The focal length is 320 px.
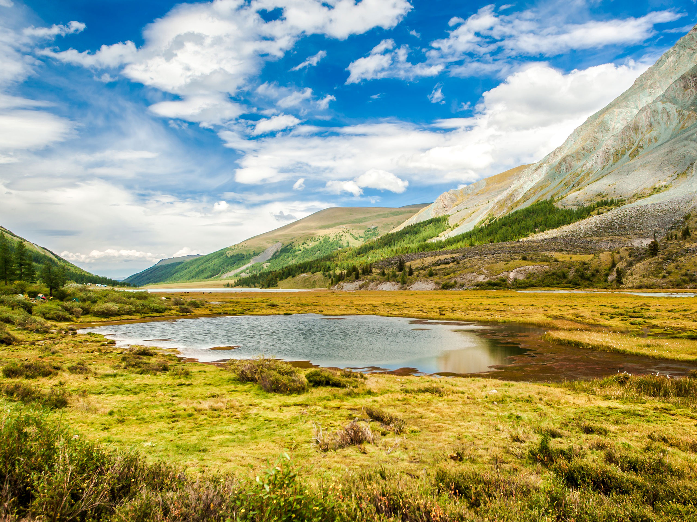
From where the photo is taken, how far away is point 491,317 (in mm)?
46500

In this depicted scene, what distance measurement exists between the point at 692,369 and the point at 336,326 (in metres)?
34.2

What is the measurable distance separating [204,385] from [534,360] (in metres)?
22.1

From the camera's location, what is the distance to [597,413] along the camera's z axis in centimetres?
1178

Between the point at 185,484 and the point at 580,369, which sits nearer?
the point at 185,484

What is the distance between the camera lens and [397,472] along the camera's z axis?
7.18m

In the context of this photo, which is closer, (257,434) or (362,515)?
(362,515)

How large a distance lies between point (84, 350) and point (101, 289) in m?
64.4

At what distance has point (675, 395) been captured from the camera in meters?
13.4

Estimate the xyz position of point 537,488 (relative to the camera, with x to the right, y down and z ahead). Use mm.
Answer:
(3716, 4483, 6355)

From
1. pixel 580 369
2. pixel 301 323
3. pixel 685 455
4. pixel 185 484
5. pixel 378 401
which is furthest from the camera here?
pixel 301 323

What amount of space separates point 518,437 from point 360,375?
34.6 ft

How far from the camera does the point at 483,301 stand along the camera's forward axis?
223 ft

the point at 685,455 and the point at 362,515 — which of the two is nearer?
the point at 362,515

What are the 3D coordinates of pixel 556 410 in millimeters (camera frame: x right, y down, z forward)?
(7983, 5735, 12383)

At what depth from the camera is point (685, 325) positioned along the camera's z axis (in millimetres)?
31297

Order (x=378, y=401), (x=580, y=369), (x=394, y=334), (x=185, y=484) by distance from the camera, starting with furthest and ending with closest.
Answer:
1. (x=394, y=334)
2. (x=580, y=369)
3. (x=378, y=401)
4. (x=185, y=484)

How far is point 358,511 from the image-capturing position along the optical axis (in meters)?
4.98

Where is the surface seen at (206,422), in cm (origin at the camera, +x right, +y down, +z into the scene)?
(-510, 579, 1156)

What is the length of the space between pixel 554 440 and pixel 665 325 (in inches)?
1360

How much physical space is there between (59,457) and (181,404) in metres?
9.07

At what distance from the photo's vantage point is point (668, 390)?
1371 centimetres

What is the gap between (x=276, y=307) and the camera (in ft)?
247
